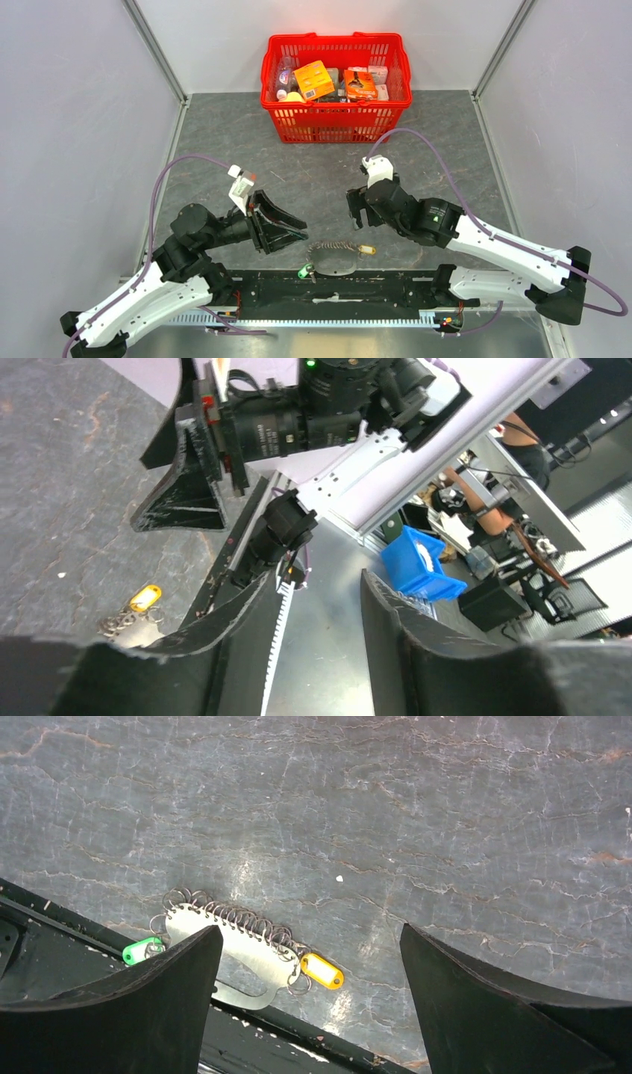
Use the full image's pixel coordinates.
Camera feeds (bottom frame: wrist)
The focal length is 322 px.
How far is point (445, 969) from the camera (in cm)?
10.0
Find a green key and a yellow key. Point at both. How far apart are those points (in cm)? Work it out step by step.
Green key: at (141, 950), depth ≈ 34.3 cm
Yellow key: at (322, 971), depth ≈ 32.8 cm
Difference in the image plane ≈ 19.4 cm
Depth difference = 34.3 − 32.8 = 1.5 cm
Straight-line distance = √(difference in the image plane² + depth difference²) = √(19.4² + 1.5²) = 19.5 cm
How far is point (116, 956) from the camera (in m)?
0.348
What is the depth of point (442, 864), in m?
0.324
